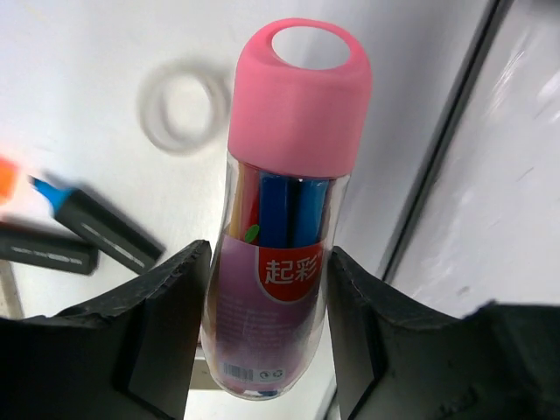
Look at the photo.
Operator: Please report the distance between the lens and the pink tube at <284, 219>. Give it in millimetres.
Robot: The pink tube at <284, 219> sits about 104mm away.
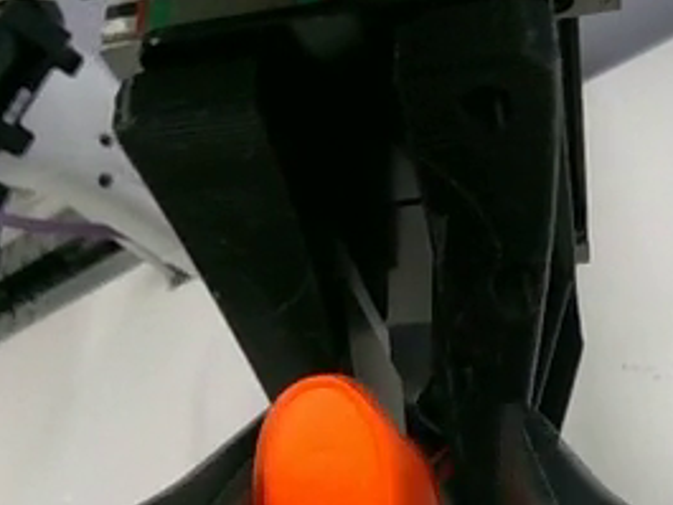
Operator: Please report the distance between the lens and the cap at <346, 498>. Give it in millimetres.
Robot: The cap at <346, 498> sits about 111mm away.
